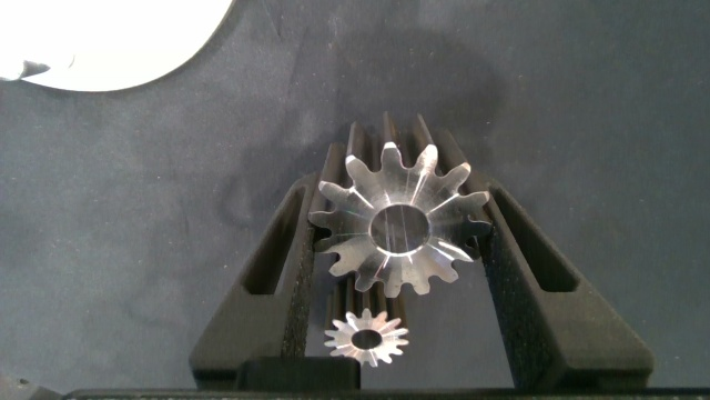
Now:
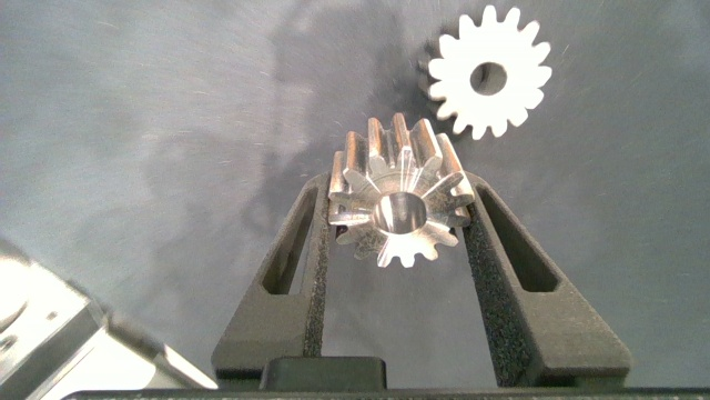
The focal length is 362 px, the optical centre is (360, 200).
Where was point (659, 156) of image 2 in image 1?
[603, 217]
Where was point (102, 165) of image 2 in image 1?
[16, 273]
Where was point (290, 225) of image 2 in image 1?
on the gripper
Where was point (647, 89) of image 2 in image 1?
[582, 155]
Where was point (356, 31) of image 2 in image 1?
[249, 127]
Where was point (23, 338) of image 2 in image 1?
out of view
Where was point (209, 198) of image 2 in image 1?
[135, 293]
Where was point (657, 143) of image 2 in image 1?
[599, 206]
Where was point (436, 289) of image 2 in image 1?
hidden
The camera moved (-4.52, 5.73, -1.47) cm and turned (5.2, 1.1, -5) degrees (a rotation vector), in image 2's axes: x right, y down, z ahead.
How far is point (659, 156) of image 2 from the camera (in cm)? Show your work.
Match in image 1: (603, 217)
Lens distortion: small
Corrected for the turn = (603, 217) rotated by (-5.2, -1.1, 5) degrees = (592, 271)
Parallax in y = 271 - 156 = 115 px
Pixels from centre = 271 - 200 = 71 px
Depth = (focal length * move down - pixels from centre * move ahead) / parallax = (362 * 5.73 - 71 * (-1.47)) / 115 = (2074.26 - (-104.37)) / 115 = 2178.63 / 115 = 18.9 cm
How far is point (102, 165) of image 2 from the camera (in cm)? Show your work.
Match in image 1: (16, 273)
Lens distortion: small
Corrected for the turn = (16, 273) rotated by (-5.2, -1.1, 5) degrees = (-11, 278)
Parallax in x = -11 - 102 = -113 px
Pixels from centre = -11 - 360 = -371 px
Depth = (focal length * move right - pixels from centre * move ahead) / parallax = (362 * (-4.52) - (-371) * (-1.47)) / (-113) = (-1636.24 - 545.37) / (-113) = -2181.61 / (-113) = 19.3 cm
